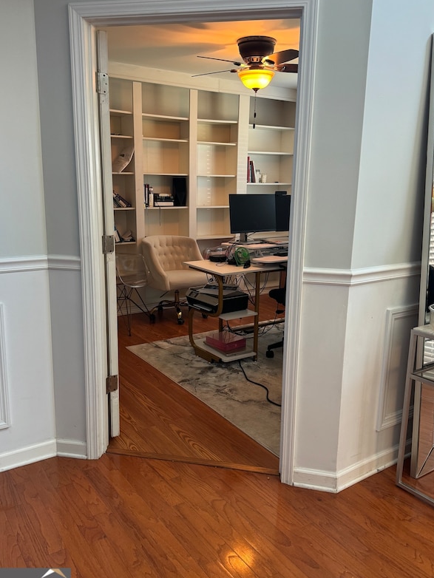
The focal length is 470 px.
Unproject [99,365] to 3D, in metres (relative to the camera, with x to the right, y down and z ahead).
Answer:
(-0.60, 0.39, 2.38)

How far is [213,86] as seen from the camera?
17.4 ft

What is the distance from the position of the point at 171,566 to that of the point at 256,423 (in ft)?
3.87

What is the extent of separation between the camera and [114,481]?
7.51ft

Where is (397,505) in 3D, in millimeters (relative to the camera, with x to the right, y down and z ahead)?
(829, 993, 2159)

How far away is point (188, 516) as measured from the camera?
206 cm

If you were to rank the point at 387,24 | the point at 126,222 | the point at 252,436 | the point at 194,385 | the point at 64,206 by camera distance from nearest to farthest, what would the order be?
the point at 387,24, the point at 64,206, the point at 252,436, the point at 194,385, the point at 126,222

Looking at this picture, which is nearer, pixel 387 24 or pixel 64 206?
pixel 387 24

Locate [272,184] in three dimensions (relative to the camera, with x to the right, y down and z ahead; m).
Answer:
(0.73, -1.37, 6.11)

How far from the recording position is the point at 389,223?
7.09 ft

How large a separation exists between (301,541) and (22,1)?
2631 millimetres

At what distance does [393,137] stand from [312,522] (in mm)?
1725

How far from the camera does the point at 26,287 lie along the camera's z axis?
2300 mm

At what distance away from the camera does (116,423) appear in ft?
8.73

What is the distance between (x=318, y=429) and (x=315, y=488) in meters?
0.29

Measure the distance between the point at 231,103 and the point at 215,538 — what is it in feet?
16.2

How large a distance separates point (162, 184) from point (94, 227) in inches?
129

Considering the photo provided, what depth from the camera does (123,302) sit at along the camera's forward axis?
5173mm

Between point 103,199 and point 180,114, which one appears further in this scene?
point 180,114

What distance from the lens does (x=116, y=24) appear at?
2107 millimetres

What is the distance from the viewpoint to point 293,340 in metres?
2.17

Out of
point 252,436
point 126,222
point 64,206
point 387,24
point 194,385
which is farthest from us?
point 126,222

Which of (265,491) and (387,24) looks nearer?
(387,24)
